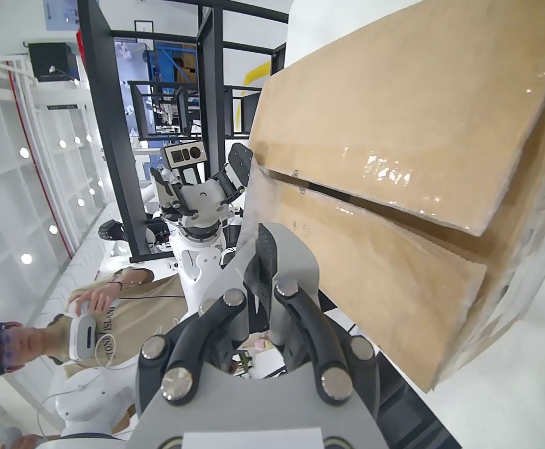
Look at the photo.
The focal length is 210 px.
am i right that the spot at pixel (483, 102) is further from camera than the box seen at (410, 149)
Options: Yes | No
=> No
